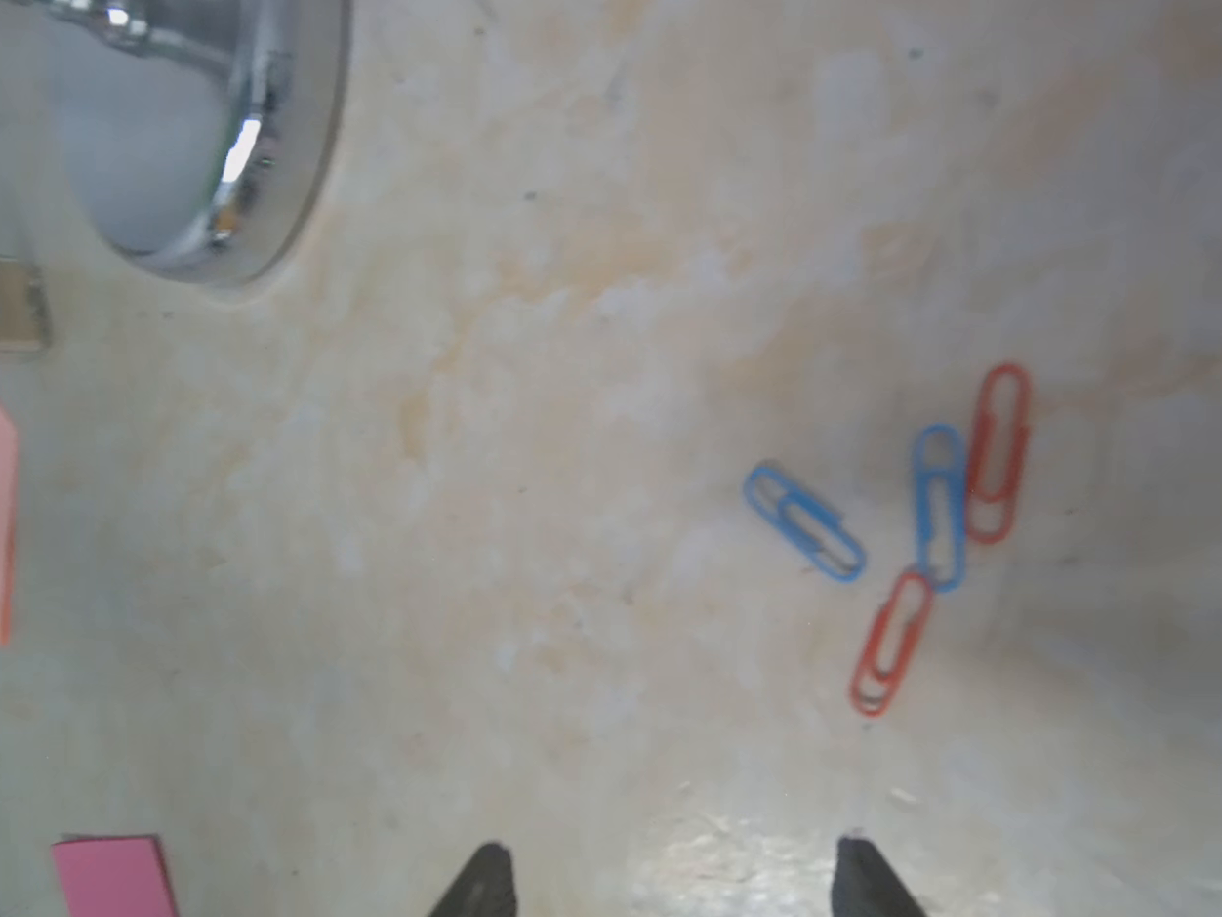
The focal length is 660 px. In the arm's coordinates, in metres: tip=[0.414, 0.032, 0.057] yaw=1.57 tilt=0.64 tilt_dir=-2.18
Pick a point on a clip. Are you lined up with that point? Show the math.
Clip: pixel (777, 496)
Spot straight below the gripper: (798, 728)
Offset right in the picture ≈ -0.005 m
Offset up in the picture ≈ 0.044 m
Picture right, in the arm's axes = (cos(yaw), sin(yaw)) = (cos(1.57), sin(1.57)) = (0.001, 1.000)
Picture up, in the arm's axes = (-sin(yaw), cos(yaw)) = (-1.000, 0.001)
Move = offset right * picture right + offset up * picture up = -0.005 * (0.001, 1.000) + 0.044 * (-1.000, 0.001) = (-0.044, -0.005) m
New position = tip + move = (0.414, 0.032) + (-0.044, -0.005) = (0.370, 0.027) m
Distance to move = sqrt((-0.044)^2 + (-0.005)^2) = 0.044 m
Lined up (within 0.02 m)? 0.044 >= 0.02, so no
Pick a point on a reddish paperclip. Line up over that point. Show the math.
Reddish paperclip: pixel (887, 679)
Spot straight below the gripper: (798, 728)
Offset right in the picture ≈ 0.018 m
Offset up in the picture ≈ 0.014 m
Picture right, in the arm's axes = (cos(yaw), sin(yaw)) = (cos(1.57), sin(1.57)) = (0.001, 1.000)
Picture up, in the arm's axes = (-sin(yaw), cos(yaw)) = (-1.000, 0.001)
Move = offset right * picture right + offset up * picture up = 0.018 * (0.001, 1.000) + 0.014 * (-1.000, 0.001) = (-0.014, 0.018) m
New position = tip + move = (0.414, 0.032) + (-0.014, 0.018) = (0.400, 0.050) m
Distance to move = sqrt((-0.014)^2 + 0.018^2) = 0.023 m
Lined up already (within 0.02 m)? 0.023 >= 0.02, so no
